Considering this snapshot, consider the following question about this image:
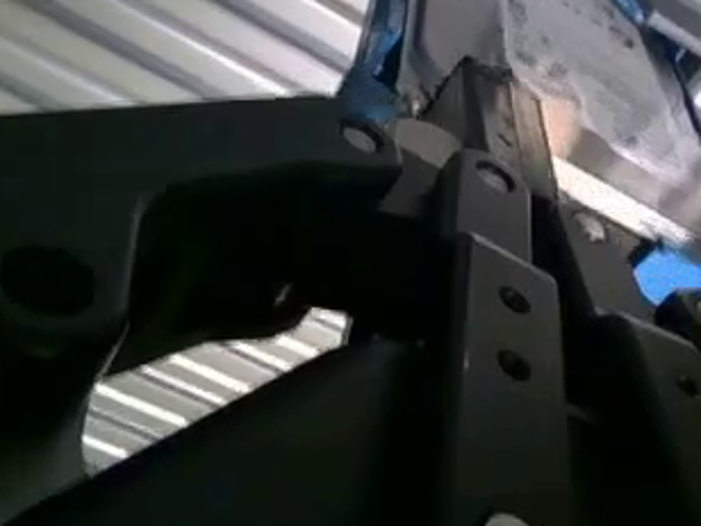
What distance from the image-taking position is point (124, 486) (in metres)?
0.07

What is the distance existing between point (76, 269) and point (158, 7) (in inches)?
11.15

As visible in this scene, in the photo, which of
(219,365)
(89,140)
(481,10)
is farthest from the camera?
(219,365)

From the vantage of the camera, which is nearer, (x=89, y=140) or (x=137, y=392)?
(x=89, y=140)

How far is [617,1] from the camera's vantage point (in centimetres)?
30.1

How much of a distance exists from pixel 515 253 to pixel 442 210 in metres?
0.01

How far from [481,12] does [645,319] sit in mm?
138

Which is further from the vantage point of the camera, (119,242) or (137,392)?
(137,392)

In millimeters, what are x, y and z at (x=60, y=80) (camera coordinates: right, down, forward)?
(-114, -73, 365)

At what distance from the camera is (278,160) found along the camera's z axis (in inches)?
3.97

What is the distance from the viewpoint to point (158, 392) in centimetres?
47.3

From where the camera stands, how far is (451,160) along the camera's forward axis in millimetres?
122

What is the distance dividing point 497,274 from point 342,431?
0.03 meters

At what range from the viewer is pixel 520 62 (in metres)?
0.22

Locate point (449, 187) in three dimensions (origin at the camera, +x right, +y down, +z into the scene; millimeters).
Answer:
(13, -10, 115)

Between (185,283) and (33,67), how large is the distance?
0.29 m

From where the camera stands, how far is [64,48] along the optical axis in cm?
35.5

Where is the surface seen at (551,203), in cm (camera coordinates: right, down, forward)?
(2.9, -0.8, 12.7)

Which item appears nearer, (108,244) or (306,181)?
(108,244)

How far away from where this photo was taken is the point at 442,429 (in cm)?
7.6

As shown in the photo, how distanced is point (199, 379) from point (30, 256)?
1.295 ft

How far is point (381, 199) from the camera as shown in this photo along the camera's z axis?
113 millimetres

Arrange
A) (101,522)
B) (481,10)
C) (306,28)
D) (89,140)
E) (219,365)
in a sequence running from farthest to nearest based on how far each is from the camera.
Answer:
(219,365) > (306,28) > (481,10) > (89,140) > (101,522)
